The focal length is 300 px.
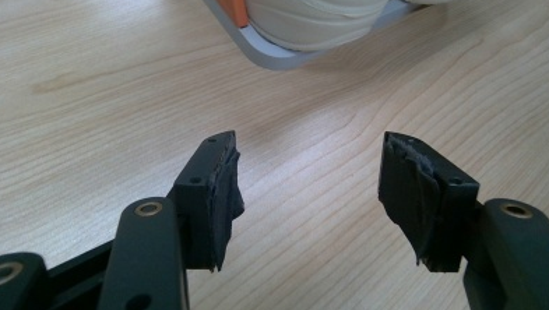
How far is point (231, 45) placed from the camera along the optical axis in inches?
7.46

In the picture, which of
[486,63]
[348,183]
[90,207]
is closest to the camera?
[90,207]

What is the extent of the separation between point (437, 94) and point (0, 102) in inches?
10.14

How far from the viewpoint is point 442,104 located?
0.691ft

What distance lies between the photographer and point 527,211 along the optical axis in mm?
63

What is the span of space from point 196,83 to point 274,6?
6.0 centimetres

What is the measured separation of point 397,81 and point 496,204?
0.532 ft

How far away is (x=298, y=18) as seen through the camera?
16.0cm

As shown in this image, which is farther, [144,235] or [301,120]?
[301,120]

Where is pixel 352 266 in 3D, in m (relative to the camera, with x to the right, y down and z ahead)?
(0.040, 0.056, 0.153)

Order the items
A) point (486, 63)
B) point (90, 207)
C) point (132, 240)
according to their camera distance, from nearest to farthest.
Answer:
1. point (132, 240)
2. point (90, 207)
3. point (486, 63)

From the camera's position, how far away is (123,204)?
14.1cm

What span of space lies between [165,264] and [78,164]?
0.382 feet

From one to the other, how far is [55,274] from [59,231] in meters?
0.087

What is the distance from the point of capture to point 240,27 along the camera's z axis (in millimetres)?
181

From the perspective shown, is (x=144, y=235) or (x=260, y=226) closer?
(x=144, y=235)

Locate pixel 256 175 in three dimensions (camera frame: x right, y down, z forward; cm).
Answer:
(-0.9, 1.1, 16.0)

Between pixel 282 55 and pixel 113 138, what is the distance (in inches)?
4.08

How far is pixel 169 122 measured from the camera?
16.1 centimetres

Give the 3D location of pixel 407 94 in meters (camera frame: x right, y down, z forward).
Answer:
(0.092, -0.042, 0.207)

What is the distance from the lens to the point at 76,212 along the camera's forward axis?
13.5cm

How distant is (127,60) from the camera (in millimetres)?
170

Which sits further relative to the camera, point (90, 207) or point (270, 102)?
point (270, 102)
